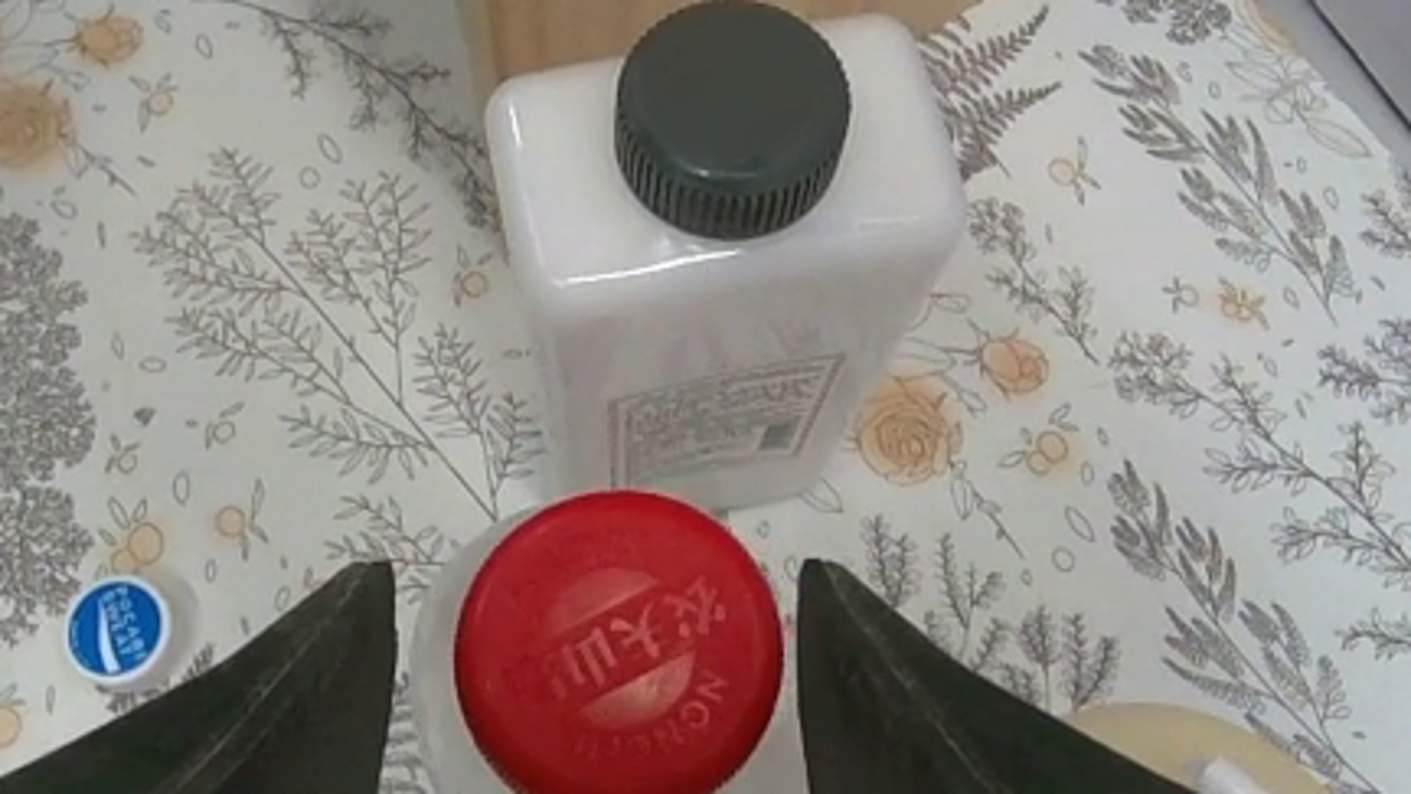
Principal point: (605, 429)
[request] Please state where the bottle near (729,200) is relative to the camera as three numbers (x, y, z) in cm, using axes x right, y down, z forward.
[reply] (1.9, -3.4, 19.1)
